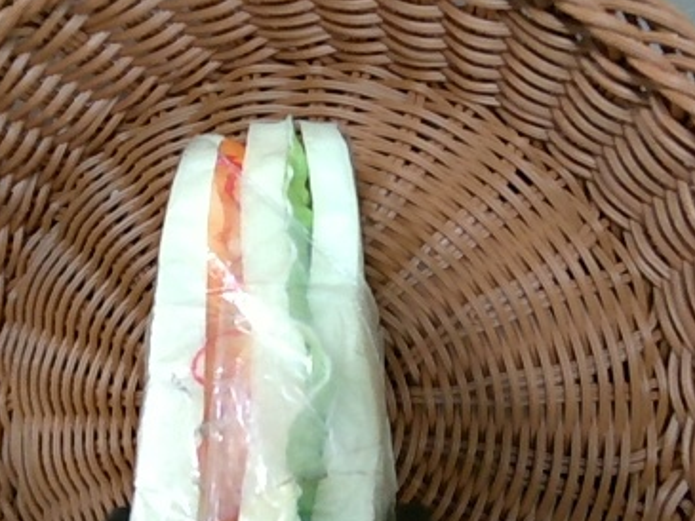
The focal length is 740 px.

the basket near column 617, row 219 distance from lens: 215 mm
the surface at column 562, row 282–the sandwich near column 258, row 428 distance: 112 mm
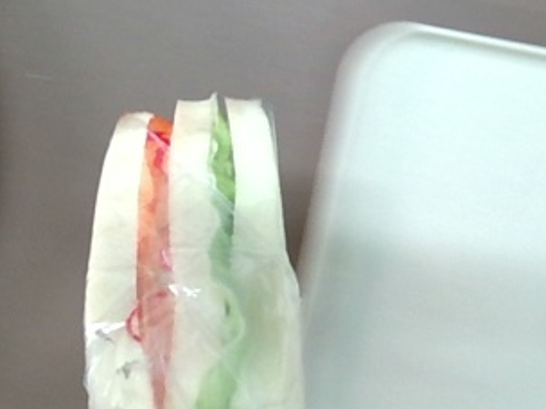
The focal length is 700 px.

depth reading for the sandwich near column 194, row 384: 125 mm
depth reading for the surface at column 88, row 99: 396 mm
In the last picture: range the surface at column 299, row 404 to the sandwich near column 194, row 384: 21 mm
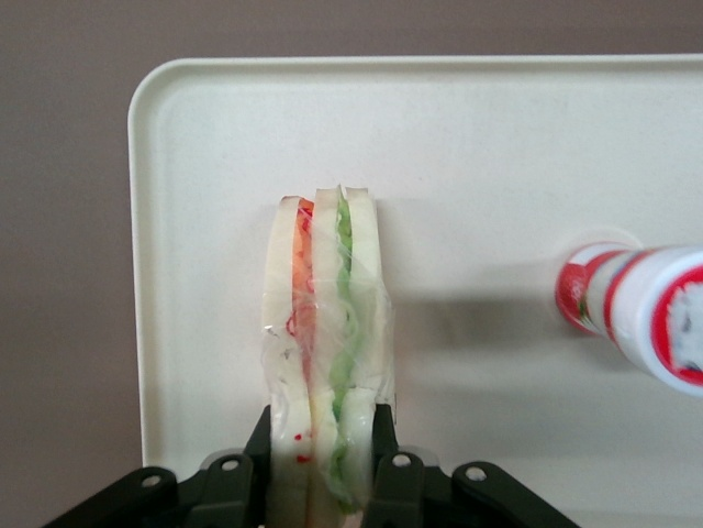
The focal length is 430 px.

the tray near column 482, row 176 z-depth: 231 mm
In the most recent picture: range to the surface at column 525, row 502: 88 mm
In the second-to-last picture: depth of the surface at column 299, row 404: 131 mm
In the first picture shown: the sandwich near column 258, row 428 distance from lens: 150 mm
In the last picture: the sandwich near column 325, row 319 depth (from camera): 132 mm
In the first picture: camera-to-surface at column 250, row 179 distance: 198 mm
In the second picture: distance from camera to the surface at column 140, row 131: 154 mm
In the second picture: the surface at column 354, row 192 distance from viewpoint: 393 mm
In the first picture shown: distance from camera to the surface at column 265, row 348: 164 mm
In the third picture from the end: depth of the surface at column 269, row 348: 164 mm
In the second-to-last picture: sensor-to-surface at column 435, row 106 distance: 385 mm
